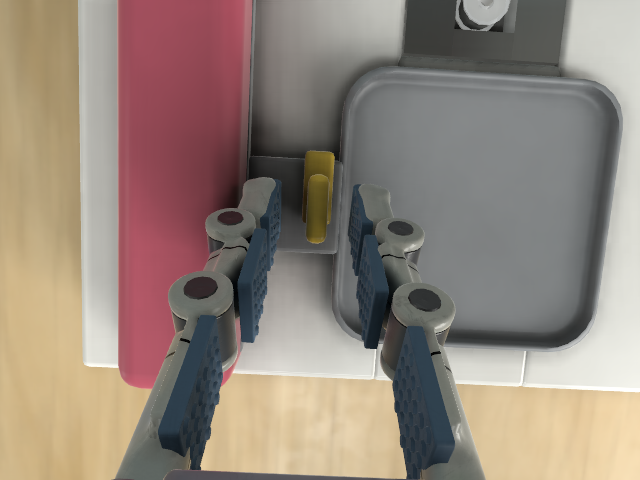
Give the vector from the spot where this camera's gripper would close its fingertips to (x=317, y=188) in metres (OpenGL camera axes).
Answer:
(0.001, 0.017, -0.008)

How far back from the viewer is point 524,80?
17.1 centimetres

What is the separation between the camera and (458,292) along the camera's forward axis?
189 millimetres

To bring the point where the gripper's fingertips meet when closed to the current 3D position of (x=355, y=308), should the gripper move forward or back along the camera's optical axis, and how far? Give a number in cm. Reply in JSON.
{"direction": "forward", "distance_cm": 4.9}

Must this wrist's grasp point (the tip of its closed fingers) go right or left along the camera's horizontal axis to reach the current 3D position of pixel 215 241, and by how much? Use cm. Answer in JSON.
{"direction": "left", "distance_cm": 2.9}

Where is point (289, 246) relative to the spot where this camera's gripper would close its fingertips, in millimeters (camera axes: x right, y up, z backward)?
(-11, -5, -33)

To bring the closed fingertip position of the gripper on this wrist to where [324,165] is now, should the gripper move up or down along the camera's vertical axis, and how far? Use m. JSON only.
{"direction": "up", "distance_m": 0.028}

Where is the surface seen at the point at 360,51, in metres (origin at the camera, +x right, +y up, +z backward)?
(0.018, 0.084, -0.179)

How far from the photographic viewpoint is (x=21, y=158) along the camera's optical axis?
0.820 ft

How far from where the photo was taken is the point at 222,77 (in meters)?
0.140

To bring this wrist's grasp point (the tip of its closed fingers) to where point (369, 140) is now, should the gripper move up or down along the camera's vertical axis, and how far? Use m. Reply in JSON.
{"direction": "up", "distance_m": 0.042}

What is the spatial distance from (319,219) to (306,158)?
2.9 centimetres

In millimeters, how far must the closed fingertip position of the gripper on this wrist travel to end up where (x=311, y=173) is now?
34

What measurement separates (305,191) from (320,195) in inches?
0.69

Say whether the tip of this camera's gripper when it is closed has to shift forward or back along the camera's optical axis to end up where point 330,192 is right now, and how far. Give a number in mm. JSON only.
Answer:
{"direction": "forward", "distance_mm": 25}

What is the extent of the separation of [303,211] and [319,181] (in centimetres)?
2.1

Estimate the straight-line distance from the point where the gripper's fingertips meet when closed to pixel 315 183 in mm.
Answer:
20

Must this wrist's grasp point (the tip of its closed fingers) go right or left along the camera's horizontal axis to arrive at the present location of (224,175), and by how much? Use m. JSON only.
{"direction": "left", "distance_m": 0.033}

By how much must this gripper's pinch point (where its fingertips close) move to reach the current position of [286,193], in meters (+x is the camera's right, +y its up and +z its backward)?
(-0.012, 0.017, -0.030)

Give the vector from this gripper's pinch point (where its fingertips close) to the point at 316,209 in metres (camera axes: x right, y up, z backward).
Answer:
(0.001, 0.009, -0.009)
